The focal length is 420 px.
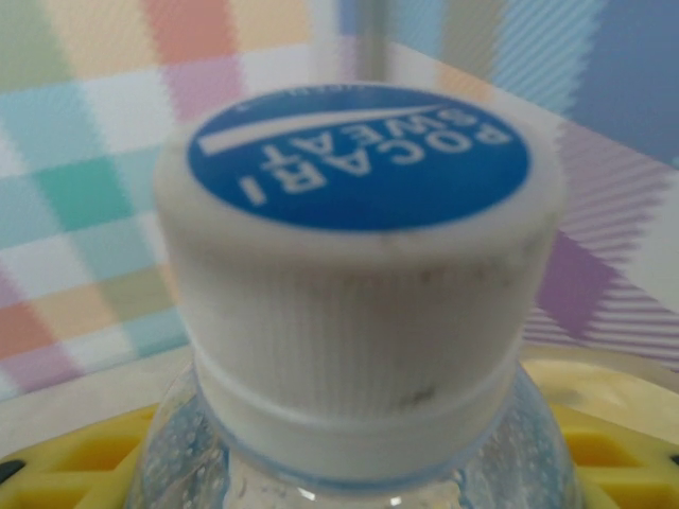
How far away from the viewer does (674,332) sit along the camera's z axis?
282mm

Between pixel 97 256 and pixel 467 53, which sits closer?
pixel 467 53

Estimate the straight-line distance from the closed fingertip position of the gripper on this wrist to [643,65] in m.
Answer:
0.290

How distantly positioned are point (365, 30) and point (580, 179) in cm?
31.4

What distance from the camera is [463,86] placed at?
410mm

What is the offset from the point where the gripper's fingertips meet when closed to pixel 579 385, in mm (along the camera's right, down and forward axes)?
(171, 56, 198)

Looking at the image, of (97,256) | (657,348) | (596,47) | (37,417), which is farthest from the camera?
(37,417)

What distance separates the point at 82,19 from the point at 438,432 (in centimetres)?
50.9

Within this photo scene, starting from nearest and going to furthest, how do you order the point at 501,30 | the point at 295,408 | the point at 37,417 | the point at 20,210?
the point at 295,408, the point at 501,30, the point at 20,210, the point at 37,417

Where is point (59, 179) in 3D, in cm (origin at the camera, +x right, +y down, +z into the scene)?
(-32.5, -9.0, 48.9)

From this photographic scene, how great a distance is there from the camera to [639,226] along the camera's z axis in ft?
0.929

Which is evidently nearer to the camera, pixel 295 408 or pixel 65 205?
pixel 295 408

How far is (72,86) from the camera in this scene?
0.438 metres

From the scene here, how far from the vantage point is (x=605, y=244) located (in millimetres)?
312

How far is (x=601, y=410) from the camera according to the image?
27.9 cm

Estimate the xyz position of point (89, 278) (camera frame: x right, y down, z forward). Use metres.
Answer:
(-0.344, 0.032, 0.581)

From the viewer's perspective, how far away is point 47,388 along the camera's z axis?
651 mm

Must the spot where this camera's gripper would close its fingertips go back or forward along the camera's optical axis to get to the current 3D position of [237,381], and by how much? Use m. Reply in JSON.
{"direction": "back", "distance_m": 0.032}

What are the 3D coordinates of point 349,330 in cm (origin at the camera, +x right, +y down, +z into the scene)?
(0.2, 0.9, 5.2)

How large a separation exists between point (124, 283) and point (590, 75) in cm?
60.4

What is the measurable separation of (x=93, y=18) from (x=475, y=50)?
0.375 metres

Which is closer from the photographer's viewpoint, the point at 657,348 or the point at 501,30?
the point at 657,348

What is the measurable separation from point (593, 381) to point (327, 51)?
45.5 cm

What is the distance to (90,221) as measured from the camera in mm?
533

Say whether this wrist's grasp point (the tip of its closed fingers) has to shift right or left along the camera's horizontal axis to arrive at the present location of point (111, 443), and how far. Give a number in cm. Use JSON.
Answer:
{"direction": "left", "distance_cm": 3.9}

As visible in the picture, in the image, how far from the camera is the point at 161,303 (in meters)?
0.654

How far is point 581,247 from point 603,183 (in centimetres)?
5.7
